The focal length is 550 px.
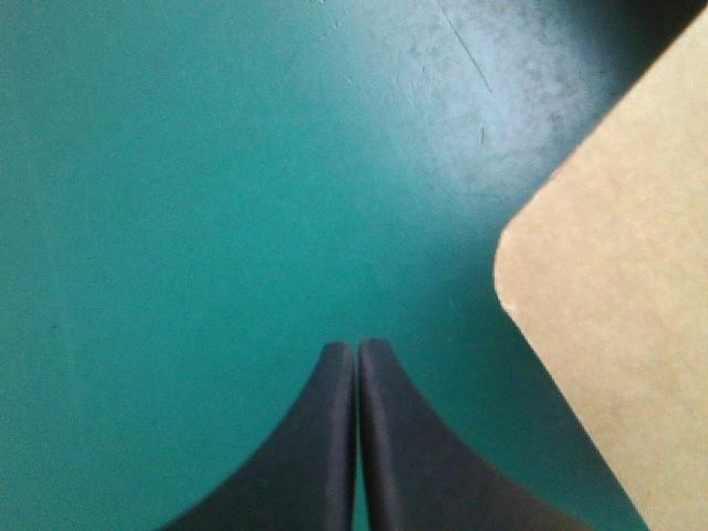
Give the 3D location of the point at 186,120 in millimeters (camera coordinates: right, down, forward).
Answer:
(-73, -53, 245)

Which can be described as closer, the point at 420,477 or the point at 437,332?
the point at 420,477

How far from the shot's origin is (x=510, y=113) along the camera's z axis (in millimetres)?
211

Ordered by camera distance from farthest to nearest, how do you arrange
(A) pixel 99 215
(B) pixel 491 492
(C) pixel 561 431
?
(A) pixel 99 215 > (C) pixel 561 431 > (B) pixel 491 492

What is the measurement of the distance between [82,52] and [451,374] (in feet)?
0.723

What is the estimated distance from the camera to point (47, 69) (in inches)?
10.30

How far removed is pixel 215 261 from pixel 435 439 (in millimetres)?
183

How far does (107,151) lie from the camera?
0.256 meters

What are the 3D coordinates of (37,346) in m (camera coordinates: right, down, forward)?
(-0.153, 0.053, 0.271)

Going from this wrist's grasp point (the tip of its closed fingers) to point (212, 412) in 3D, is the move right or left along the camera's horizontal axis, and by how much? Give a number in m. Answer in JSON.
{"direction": "left", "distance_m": 0.063}

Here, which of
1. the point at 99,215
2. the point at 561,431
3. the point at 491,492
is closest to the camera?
the point at 491,492

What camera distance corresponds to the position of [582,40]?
0.204 m

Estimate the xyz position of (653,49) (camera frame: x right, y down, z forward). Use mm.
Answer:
(109, -68, 198)

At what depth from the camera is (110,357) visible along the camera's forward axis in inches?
10.27

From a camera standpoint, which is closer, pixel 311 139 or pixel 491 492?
pixel 491 492

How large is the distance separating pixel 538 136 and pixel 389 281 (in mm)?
81

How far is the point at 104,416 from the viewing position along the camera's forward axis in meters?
0.263

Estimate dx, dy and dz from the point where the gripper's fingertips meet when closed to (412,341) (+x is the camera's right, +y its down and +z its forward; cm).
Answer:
(2.4, 1.1, 10.5)

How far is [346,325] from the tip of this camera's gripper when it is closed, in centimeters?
11.2

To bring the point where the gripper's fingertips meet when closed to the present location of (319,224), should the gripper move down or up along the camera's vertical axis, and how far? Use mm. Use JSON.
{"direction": "up", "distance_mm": 38}

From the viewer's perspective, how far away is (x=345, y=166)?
0.749ft

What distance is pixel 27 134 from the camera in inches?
10.48

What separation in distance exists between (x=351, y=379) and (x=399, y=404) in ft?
0.041

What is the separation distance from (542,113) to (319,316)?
0.397 feet

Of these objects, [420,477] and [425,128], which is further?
[425,128]

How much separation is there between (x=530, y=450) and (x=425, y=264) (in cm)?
8.2

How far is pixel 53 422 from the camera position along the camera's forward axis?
0.270 meters
